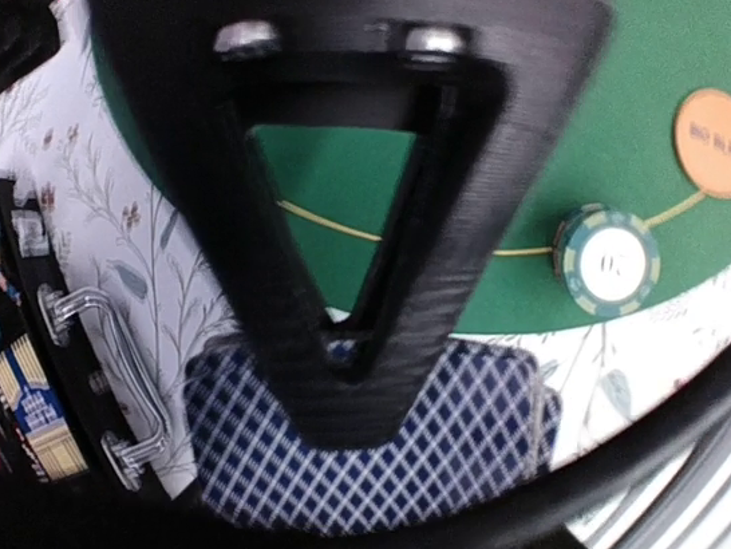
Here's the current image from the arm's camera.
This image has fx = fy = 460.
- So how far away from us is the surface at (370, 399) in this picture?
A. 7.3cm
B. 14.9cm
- A
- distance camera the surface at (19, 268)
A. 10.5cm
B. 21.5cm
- B
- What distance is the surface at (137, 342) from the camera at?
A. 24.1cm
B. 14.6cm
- A
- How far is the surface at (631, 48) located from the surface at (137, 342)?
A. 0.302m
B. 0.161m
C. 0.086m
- A
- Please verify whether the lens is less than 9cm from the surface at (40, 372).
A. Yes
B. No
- B
